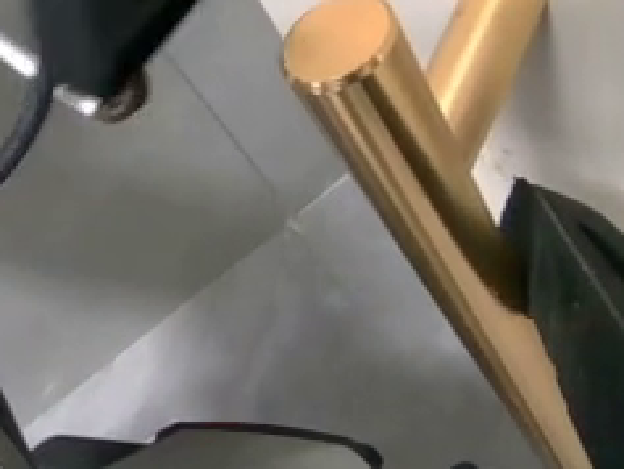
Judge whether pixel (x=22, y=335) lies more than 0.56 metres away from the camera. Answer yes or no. Yes.
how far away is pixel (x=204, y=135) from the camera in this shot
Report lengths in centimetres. 81.8 centimetres, roughly.
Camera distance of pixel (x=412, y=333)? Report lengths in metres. It's 0.847 metres away.
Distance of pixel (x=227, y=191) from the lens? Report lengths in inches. 34.6 inches from the camera.
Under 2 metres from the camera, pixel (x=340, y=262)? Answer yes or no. Yes.
